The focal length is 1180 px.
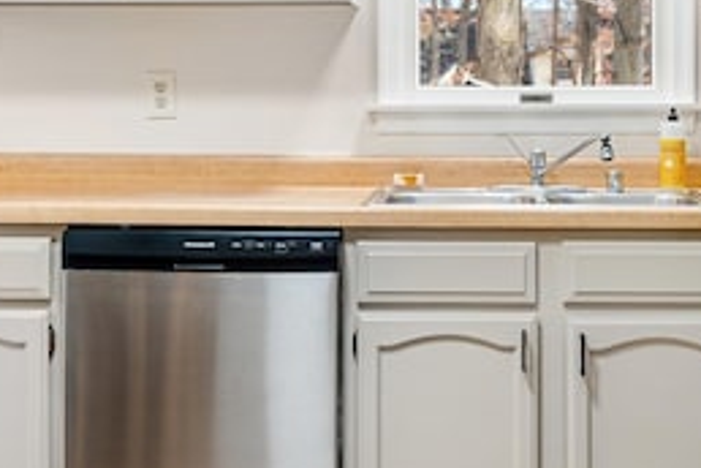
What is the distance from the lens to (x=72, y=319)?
2551 mm

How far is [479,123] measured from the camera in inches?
120

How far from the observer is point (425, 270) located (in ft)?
8.12

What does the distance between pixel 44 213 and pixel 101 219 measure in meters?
0.12

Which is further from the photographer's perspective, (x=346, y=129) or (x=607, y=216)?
(x=346, y=129)

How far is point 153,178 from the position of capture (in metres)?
3.10

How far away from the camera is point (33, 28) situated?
313cm

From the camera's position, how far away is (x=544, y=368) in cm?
247

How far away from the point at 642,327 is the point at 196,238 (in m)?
0.94

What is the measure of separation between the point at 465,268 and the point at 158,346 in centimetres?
65

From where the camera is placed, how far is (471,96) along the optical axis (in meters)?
3.08

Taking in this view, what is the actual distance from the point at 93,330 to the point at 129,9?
94 cm

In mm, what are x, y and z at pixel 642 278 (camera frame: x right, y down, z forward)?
(605, 94, 2426)

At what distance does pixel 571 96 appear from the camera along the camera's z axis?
10.0 ft

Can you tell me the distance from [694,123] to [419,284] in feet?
3.16

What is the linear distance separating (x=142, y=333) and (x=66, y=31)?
3.26 ft

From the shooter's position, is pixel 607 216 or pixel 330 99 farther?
pixel 330 99

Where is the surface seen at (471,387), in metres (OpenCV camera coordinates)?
(0.25, 0.31, 2.48)

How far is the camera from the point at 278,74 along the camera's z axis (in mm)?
3079

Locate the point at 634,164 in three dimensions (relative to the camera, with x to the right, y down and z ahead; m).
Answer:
(0.72, -0.17, 2.96)
